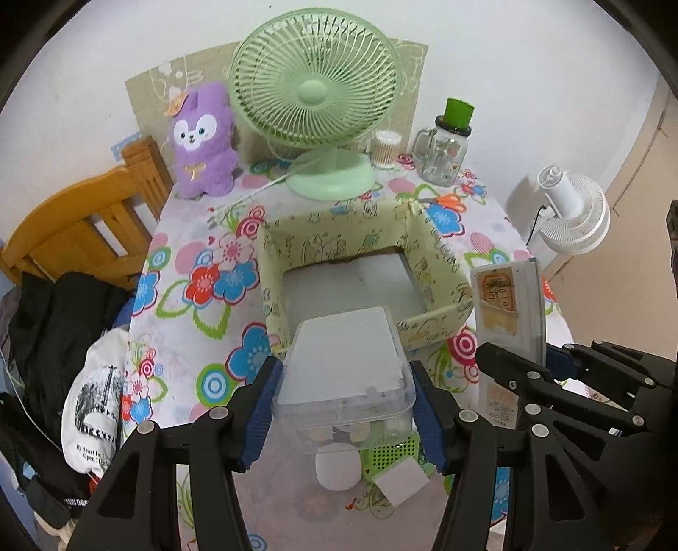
### Tell me the distance from the viewpoint to the purple plush rabbit near (203, 140).
The purple plush rabbit near (203, 140) is at a depth of 347 millimeters.

### Tell me the distance from the viewpoint to the green desk fan near (315, 91).
The green desk fan near (315, 91) is at a depth of 228 millimeters.

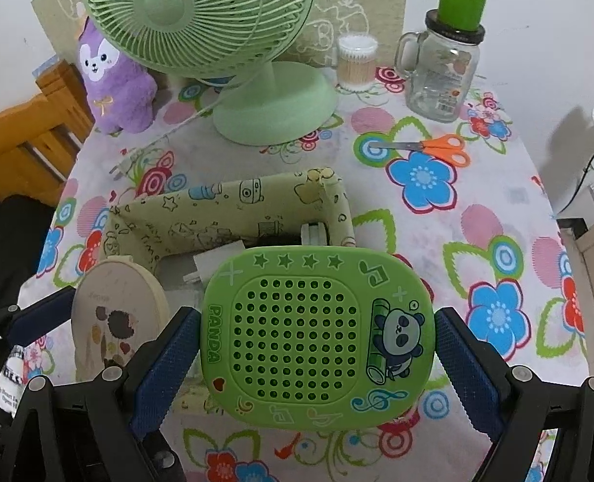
### Tell me the distance from the viewpoint to the round case near (118, 324).
The round case near (118, 324) is at a depth of 133 millimeters.

### Tell me the distance from the viewpoint to the spot at pixel (311, 326).
The spot at pixel (311, 326) is at a depth of 107 millimeters.

